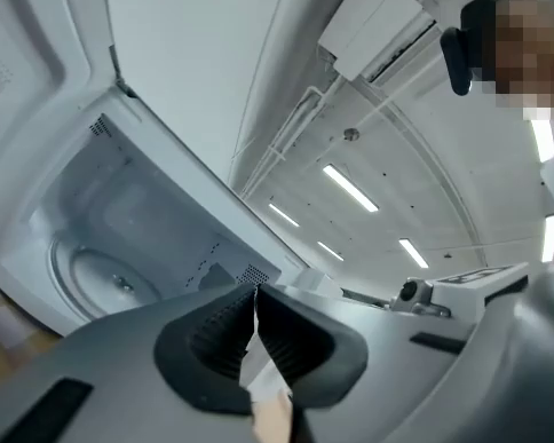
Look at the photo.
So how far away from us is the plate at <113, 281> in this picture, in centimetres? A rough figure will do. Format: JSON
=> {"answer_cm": 21}
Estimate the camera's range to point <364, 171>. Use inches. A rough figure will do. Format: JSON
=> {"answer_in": 129}
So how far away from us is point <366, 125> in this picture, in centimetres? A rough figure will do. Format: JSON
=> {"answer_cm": 242}
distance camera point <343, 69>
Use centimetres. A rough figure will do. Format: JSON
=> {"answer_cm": 129}
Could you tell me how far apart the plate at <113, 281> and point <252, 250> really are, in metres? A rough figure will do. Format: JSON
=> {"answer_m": 0.24}
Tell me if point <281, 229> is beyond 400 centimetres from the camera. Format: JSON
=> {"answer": true}
